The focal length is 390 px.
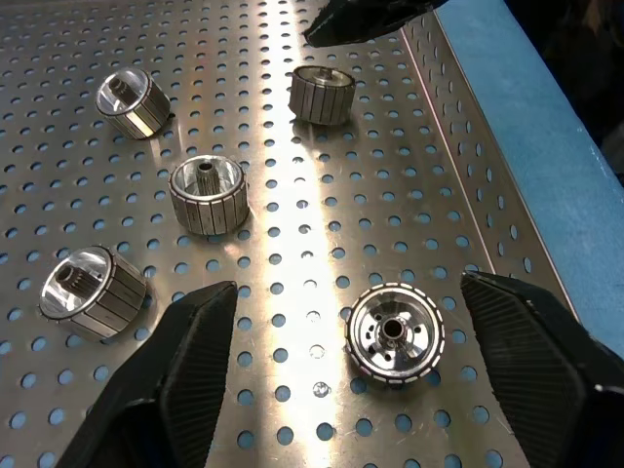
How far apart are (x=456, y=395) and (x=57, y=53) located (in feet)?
1.070

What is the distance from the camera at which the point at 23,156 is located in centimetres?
21.8

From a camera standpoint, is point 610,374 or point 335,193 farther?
point 335,193

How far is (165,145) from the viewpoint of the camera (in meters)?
0.217

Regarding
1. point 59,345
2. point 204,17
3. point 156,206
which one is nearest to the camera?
point 59,345

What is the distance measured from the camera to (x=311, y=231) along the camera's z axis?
18.6 centimetres

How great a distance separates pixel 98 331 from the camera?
6.11 inches

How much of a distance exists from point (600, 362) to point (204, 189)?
0.153m

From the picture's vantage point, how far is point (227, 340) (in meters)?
0.097

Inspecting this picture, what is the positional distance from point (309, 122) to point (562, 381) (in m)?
0.187

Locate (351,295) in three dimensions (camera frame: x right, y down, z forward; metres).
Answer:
(0.017, 0.025, 0.169)

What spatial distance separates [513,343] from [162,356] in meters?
0.070

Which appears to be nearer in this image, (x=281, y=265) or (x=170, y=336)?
(x=170, y=336)

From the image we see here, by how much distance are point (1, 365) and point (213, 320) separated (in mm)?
136

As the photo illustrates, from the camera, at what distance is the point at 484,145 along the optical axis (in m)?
0.179

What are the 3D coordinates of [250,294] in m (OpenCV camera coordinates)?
(-0.028, 0.025, 0.171)

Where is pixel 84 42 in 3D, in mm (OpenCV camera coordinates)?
(-164, -142, 271)

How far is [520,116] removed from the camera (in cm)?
23.9

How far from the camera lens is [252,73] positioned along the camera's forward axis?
24.4 centimetres

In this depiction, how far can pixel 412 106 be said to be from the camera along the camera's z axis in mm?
226

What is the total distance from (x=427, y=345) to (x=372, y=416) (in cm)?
3.5

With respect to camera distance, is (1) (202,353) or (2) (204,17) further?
(2) (204,17)

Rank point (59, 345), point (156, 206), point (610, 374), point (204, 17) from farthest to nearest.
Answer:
point (204, 17) → point (156, 206) → point (59, 345) → point (610, 374)
